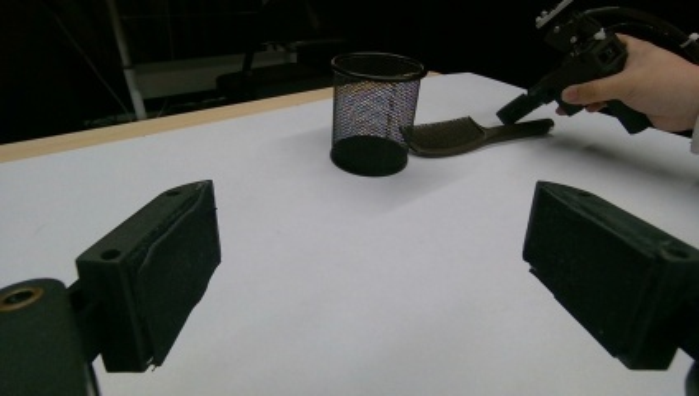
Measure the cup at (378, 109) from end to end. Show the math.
Physical size ~ 12.7 cm
Edge pixels: (377, 175), (379, 53)
Size in the image = sqrt((379 - 377)**2 + (175 - 53)**2) = 122 px
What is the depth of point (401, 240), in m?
0.284
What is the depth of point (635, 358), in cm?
7.1
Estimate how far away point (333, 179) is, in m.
0.354
